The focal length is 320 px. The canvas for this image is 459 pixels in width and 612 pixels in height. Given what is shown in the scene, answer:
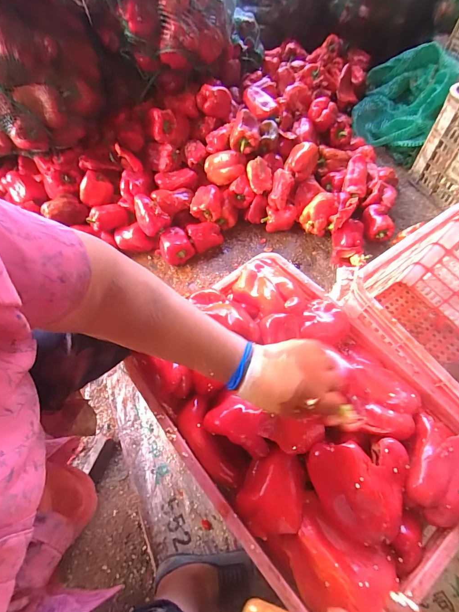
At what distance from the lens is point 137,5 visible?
82.6 cm

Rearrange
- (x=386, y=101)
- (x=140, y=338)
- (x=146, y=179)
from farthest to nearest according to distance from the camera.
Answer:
(x=386, y=101) → (x=146, y=179) → (x=140, y=338)

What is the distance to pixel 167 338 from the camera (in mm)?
341

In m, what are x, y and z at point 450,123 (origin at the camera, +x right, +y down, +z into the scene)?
(0.646, -0.534, 0.925)

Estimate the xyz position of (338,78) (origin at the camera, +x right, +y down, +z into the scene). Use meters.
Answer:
(0.458, -0.955, 1.335)

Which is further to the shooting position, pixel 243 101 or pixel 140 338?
pixel 243 101

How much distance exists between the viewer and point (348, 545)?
1.290 ft

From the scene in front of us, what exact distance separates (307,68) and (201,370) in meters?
1.284

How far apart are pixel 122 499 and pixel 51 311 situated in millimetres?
587

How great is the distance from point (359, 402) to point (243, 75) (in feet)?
4.010

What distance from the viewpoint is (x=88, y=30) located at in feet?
2.886

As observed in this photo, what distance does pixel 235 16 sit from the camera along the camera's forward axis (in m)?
1.113

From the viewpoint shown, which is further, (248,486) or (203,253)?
(203,253)

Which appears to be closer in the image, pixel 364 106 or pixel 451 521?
pixel 451 521

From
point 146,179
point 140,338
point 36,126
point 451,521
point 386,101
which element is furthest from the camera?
point 386,101

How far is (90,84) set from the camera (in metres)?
0.858

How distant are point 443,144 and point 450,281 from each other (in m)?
0.507

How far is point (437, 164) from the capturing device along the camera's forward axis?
3.350ft

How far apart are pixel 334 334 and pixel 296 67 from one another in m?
1.222

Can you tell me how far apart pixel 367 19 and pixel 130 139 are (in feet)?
3.982

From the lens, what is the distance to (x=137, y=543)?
2.087 feet

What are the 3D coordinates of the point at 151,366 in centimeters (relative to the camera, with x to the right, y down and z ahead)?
(-12.3, 9.6, 50.0)

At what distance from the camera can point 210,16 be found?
36.86 inches
